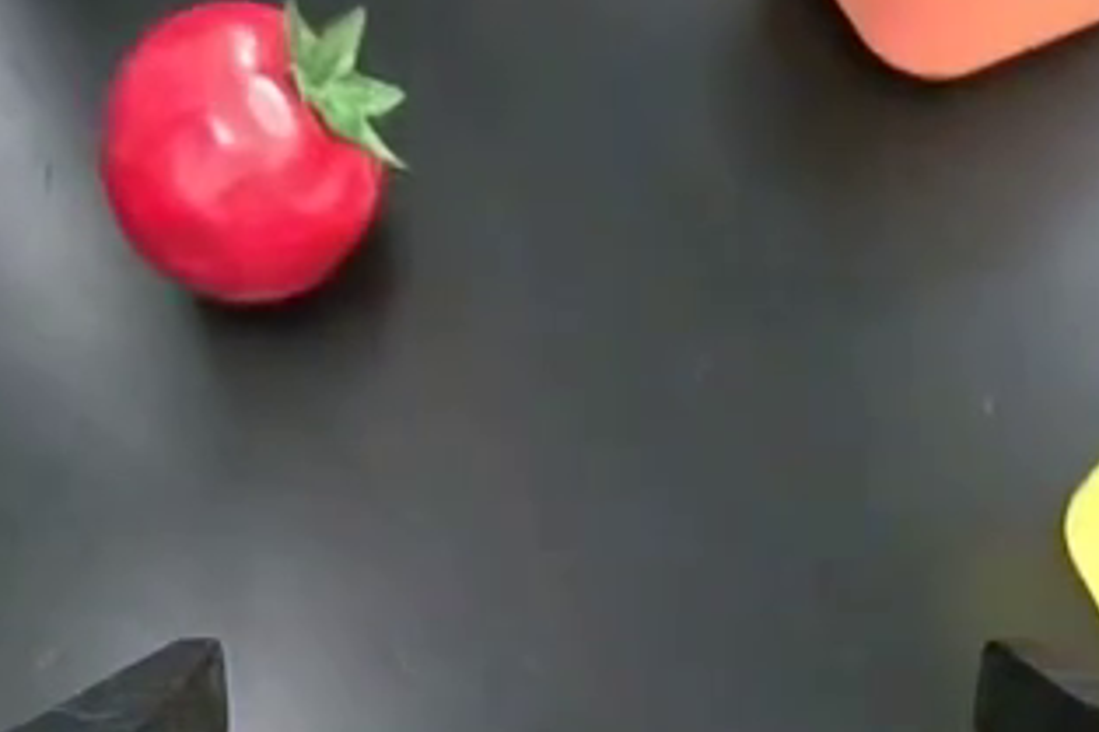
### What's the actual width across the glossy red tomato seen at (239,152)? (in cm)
6.6 centimetres

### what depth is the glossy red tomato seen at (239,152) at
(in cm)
25.1 centimetres

